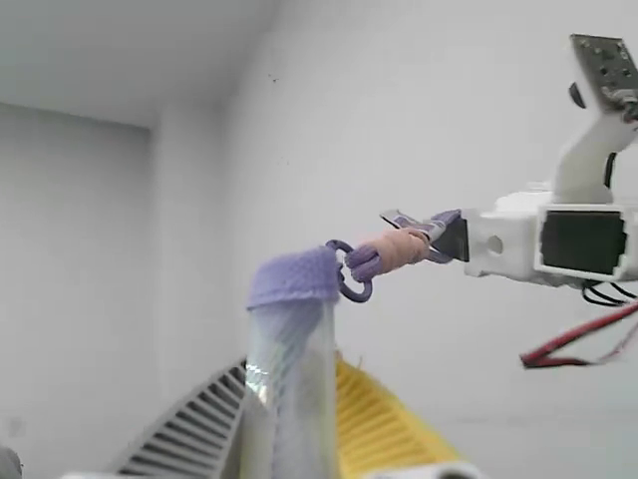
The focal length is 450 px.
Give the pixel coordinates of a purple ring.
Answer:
(351, 274)

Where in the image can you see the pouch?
[290, 340]

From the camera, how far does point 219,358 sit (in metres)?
1.776
